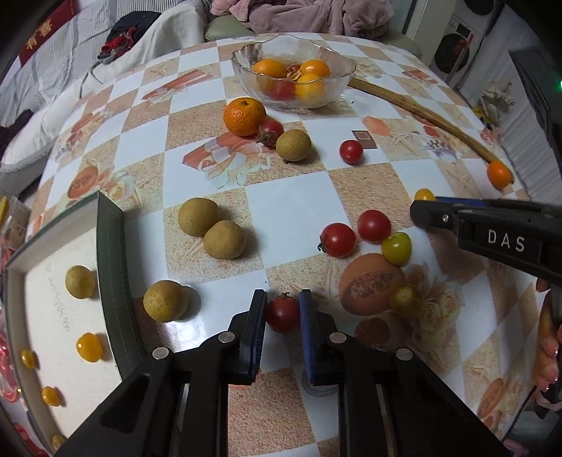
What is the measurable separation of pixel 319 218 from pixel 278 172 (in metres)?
0.048

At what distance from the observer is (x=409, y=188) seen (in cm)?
16.4

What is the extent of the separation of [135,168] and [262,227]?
0.451 feet

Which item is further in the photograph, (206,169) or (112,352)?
(206,169)

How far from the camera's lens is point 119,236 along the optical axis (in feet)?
0.445

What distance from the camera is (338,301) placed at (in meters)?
0.130

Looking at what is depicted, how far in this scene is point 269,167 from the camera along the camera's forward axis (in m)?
0.162

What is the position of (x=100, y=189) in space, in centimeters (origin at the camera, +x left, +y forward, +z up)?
(18.0, 15.2, 5.0)

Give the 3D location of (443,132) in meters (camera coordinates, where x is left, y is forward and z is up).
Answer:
(-0.213, 0.203, 0.144)

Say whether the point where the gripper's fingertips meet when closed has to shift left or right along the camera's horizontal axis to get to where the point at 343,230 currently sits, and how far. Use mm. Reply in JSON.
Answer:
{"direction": "right", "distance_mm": 36}

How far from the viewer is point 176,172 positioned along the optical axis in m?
0.159

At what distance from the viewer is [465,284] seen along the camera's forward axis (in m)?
0.135

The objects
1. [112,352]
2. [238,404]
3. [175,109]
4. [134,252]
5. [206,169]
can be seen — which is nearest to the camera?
[112,352]

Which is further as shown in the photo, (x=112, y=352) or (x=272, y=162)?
(x=272, y=162)

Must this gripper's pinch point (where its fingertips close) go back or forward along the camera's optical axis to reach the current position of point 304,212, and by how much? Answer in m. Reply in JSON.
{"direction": "forward", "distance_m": 0.020}

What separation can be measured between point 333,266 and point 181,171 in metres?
0.141

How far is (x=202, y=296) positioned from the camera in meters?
0.127

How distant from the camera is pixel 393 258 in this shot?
130mm

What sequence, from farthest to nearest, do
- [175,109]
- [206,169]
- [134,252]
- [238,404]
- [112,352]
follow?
1. [175,109]
2. [206,169]
3. [134,252]
4. [238,404]
5. [112,352]

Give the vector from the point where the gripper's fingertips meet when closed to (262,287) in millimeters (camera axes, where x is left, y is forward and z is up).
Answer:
(12, 1, 6)

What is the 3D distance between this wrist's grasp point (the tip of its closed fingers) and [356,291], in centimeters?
4.8

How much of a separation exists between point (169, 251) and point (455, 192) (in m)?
0.265

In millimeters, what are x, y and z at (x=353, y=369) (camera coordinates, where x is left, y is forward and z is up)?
(-23, 60, -43)

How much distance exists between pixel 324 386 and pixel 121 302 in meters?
0.144

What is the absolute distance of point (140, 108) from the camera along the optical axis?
19.5cm

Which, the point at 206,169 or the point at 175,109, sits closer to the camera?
the point at 206,169

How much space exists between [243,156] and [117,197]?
0.395ft
